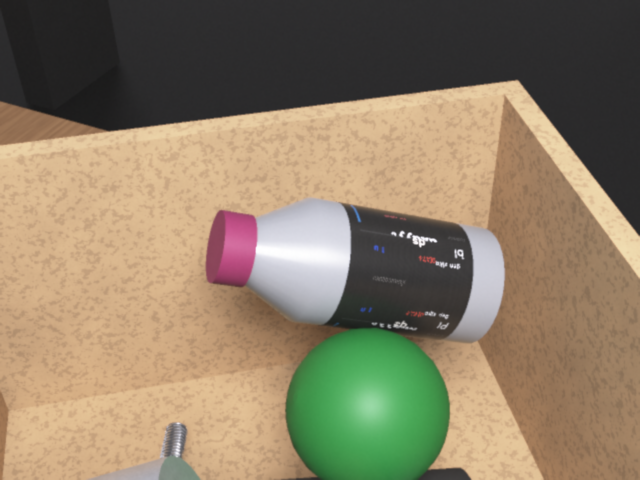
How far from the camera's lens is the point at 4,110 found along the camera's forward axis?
752 millimetres

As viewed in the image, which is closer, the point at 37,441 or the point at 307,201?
the point at 307,201

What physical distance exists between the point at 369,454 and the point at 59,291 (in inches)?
8.03

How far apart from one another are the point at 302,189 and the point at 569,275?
13.7cm

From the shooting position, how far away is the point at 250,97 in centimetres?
211.9

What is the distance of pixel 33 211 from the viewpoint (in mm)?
411

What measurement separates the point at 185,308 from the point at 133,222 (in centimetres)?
6.6

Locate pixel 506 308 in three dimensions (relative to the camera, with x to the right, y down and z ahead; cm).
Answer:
(10.1, 3.7, 46.6)

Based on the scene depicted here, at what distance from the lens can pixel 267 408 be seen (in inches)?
19.22

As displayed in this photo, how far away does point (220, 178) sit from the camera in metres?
0.420

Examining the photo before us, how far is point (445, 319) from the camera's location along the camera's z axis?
359 millimetres

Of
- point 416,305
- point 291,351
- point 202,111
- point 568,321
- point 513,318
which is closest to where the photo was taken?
point 416,305

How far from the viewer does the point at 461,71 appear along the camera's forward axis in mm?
2195

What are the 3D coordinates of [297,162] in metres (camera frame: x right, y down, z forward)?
(-0.011, -0.038, 0.424)

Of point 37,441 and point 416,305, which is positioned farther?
point 37,441

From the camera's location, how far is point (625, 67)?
2.192 m

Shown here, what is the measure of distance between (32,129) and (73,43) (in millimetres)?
1450
